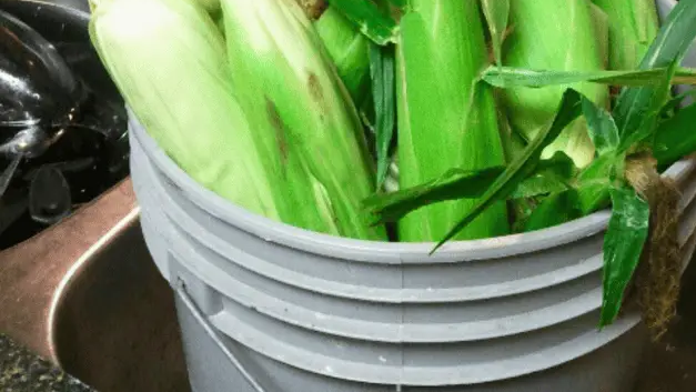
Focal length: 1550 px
[INFO] viewer distance to the ear of corn at (292, 98) (meters): 0.88
[INFO] the white plastic bucket at (392, 294) observed depth (meters): 0.83
